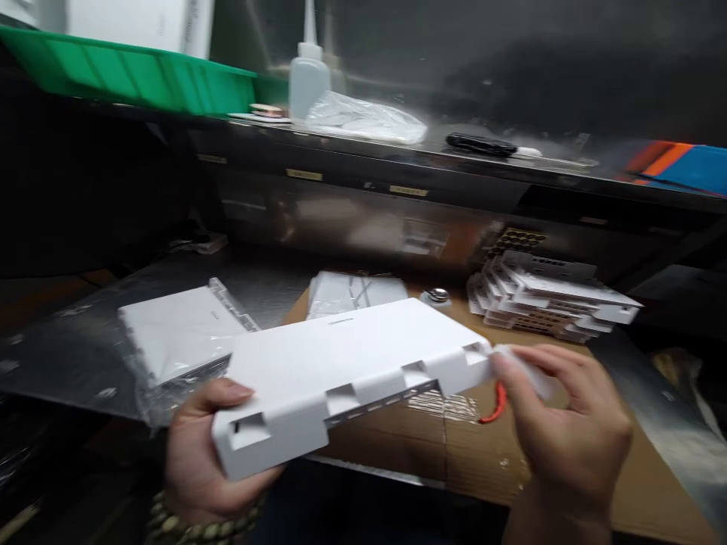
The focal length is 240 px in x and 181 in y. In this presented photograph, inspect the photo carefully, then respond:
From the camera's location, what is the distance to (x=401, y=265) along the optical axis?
681 mm

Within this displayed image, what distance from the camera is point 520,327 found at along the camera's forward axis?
0.531m

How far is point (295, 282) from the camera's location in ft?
1.930

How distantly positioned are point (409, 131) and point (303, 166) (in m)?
0.331

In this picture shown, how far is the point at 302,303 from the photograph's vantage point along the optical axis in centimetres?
52.5

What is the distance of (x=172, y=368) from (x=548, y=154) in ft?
2.459

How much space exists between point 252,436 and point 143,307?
45.9cm

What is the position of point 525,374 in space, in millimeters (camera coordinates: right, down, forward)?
(135, 113, 188)

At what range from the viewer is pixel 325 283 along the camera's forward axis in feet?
1.872

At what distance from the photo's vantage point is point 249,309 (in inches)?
20.12

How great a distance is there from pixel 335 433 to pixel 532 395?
26.8 cm

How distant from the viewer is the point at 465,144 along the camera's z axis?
0.393 m

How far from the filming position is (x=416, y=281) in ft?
2.054

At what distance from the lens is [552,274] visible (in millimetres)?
511

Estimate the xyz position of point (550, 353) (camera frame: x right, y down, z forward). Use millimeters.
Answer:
(160, 91, 192)

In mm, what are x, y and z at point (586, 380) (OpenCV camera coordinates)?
(170, 109, 169)

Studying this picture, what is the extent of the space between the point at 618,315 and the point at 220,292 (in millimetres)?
796

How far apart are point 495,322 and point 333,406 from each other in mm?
480
